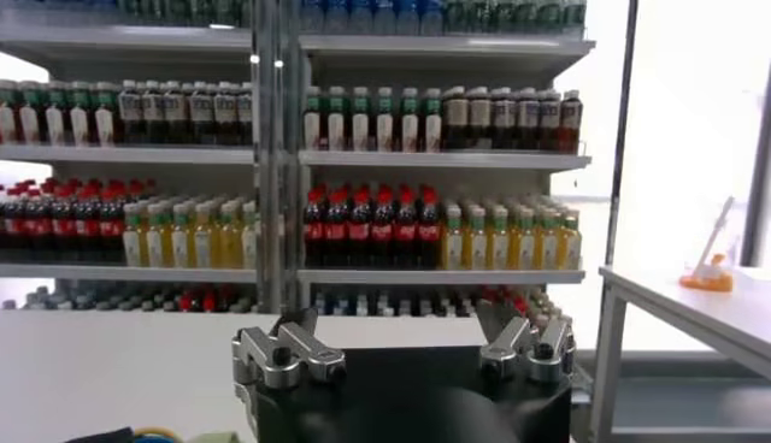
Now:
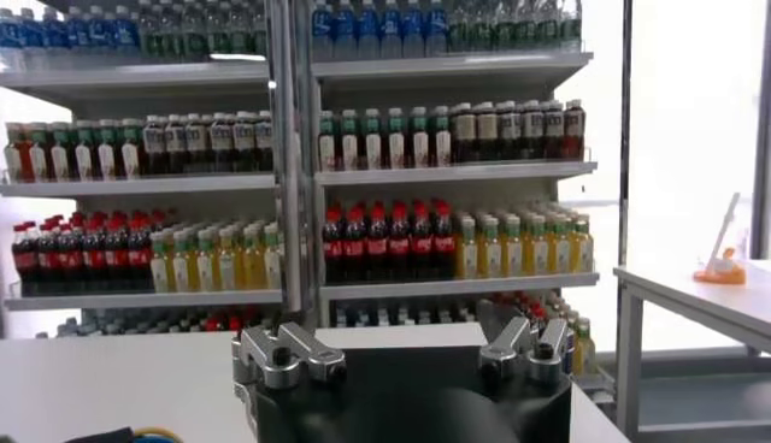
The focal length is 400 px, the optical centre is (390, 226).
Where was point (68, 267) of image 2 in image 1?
[36, 235]
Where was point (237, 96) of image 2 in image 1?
[220, 65]
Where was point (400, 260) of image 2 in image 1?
[382, 247]
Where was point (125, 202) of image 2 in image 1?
[101, 171]
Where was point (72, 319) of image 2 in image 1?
[43, 288]
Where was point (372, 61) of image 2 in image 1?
[364, 37]
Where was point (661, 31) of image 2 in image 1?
[670, 24]
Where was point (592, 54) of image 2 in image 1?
[594, 43]
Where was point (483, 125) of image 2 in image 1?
[476, 111]
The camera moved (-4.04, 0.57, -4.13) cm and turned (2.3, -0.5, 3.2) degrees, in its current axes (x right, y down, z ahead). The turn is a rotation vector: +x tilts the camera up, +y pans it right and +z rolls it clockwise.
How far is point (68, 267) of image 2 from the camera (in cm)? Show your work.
Same point in image 1: (36, 235)
Lens distortion: small
With the camera's turn undone = (36, 235) rotated by (-2.3, 0.5, -3.2) degrees = (43, 271)
Disparity in x = 43 - 68 = -25 px
Pixels from centre = 43 - 390 = -347 px
Depth = (focal length * move right - pixels from centre * move ahead) / disparity = (400 * (-4.04) - (-347) * (-4.13)) / (-25) = (-1616 - 1433.11) / (-25) = -3049.11 / (-25) = 122.0 cm
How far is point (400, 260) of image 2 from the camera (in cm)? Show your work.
Same point in image 1: (382, 247)
Lens distortion: small
With the camera's turn undone = (382, 247) rotated by (-2.3, 0.5, -3.2) degrees = (387, 263)
Disparity in x = 387 - 400 = -13 px
Pixels from centre = 387 - 390 = -3 px
Depth = (focal length * move right - pixels from centre * move ahead) / disparity = (400 * (-4.04) - (-3) * (-4.13)) / (-13) = (-1616 - 12.39) / (-13) = -1628.39 / (-13) = 125.3 cm
